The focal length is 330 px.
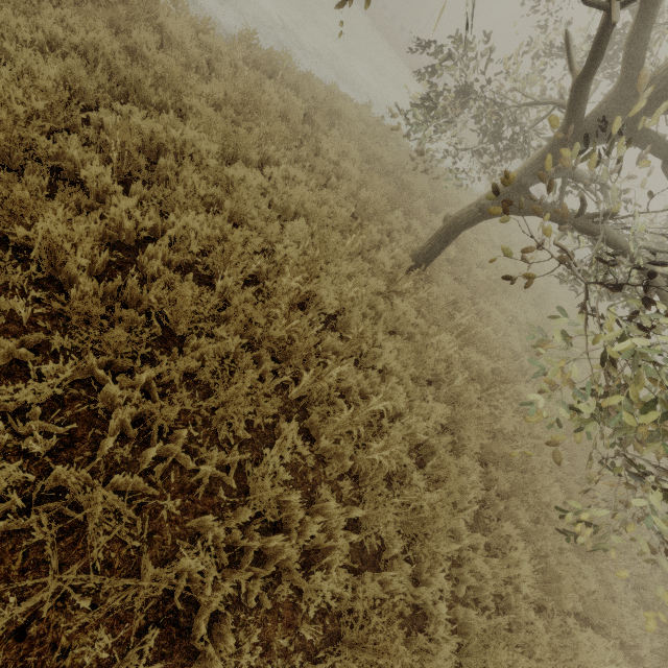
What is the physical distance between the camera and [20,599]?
2.11 meters

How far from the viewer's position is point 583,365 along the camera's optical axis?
10.4 m

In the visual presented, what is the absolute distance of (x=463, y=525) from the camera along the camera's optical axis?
4.30m

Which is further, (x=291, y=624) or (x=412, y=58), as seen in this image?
(x=412, y=58)

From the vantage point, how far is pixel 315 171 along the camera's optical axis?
682cm

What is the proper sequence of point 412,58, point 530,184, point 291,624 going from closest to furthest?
point 291,624 < point 530,184 < point 412,58

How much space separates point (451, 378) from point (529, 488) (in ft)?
6.47

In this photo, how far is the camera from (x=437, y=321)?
6648 millimetres

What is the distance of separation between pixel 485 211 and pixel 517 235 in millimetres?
11019

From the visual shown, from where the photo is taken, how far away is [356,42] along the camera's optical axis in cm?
2148

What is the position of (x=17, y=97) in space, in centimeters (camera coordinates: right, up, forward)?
(-329, 245, 347)

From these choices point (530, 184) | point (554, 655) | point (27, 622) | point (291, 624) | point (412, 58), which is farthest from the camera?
point (412, 58)

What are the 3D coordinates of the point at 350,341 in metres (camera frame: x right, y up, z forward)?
(0.22, -0.11, 4.49)

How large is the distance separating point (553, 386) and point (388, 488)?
2551 mm

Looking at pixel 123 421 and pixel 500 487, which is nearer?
pixel 123 421

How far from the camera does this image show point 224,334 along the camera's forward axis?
3.56 m

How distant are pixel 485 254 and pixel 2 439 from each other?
10.4m

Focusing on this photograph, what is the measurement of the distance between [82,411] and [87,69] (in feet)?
16.1

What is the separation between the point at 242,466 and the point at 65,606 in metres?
1.49

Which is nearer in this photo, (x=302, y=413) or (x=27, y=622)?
(x=27, y=622)

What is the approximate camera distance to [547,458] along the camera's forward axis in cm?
568

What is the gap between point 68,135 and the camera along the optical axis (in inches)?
166

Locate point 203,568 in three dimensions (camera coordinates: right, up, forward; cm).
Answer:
(-95, -171, 243)
